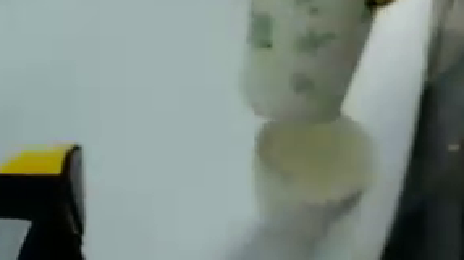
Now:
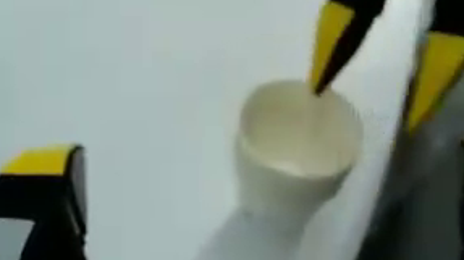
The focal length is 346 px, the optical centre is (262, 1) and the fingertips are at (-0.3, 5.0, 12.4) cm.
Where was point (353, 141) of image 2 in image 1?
[369, 154]
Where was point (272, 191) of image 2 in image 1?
[291, 205]
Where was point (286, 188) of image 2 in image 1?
[305, 201]
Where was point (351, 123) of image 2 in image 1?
[366, 140]
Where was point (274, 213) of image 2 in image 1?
[294, 225]
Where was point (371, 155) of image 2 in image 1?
[388, 166]
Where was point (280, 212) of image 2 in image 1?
[300, 224]
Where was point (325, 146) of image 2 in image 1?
[342, 160]
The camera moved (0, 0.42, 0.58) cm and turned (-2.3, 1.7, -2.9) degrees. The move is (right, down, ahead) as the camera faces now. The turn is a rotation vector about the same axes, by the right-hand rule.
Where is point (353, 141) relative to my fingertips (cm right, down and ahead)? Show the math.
Same point in image 1: (369, 154)
Lens distortion: too large to triangulate
Estimated depth: about 17.8 cm
Right of the camera: about 5.1 cm
Down from the camera: about 7.9 cm
Offset = (right, down, depth) - fingertips = (5.1, 7.9, 17.8) - (-0.3, 5.0, 12.4) = (5.4, 2.9, 5.4) cm
Between the fingers? no
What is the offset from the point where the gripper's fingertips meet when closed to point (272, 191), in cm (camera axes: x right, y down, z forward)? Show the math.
Same point in image 1: (291, 205)
Lens distortion: too large to triangulate
Estimated depth: about 16.1 cm
Right of the camera: about 0.5 cm
Down from the camera: about 9.9 cm
Offset = (right, down, depth) - fingertips = (0.5, 9.9, 16.1) - (-0.3, 5.0, 12.4) = (0.8, 4.9, 3.7) cm
Between the fingers? no
